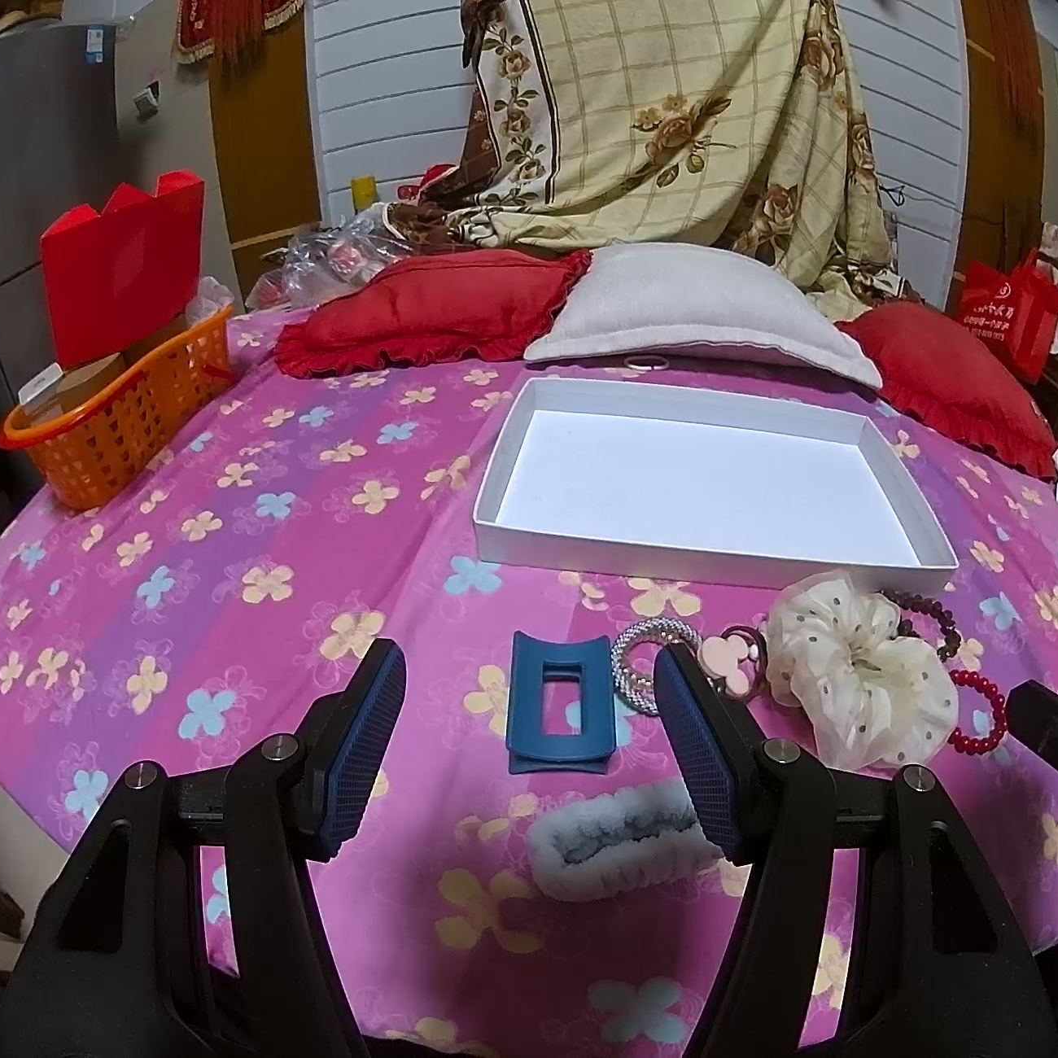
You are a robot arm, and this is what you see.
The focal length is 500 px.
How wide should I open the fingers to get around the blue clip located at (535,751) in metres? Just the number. 0.046
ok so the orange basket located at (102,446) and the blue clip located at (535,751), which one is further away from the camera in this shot orange basket
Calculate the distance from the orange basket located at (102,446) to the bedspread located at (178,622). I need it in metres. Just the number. 0.237
